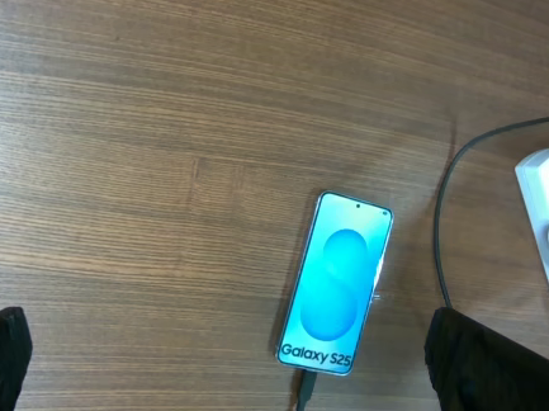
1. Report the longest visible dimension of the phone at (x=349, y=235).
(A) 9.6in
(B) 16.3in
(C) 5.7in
C
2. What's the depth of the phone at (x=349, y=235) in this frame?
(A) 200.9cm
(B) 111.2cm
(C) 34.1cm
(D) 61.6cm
C
